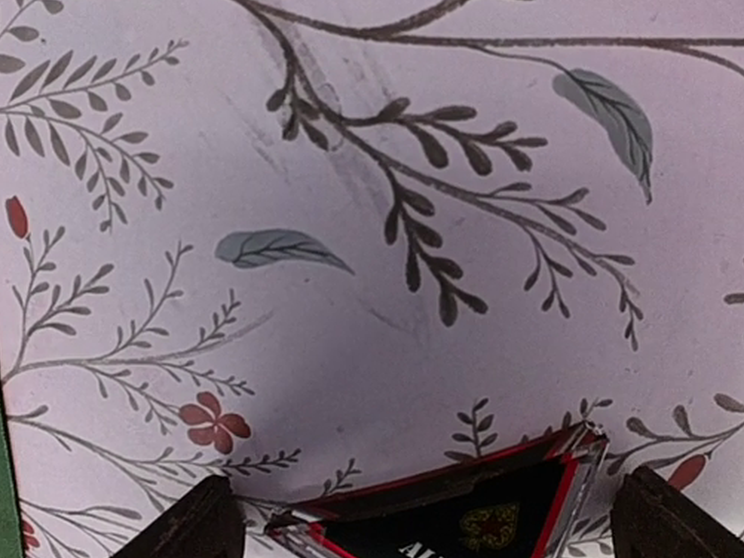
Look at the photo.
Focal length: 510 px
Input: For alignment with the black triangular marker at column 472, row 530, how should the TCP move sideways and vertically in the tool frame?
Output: Right by 0.9 centimeters; down by 0.4 centimeters.
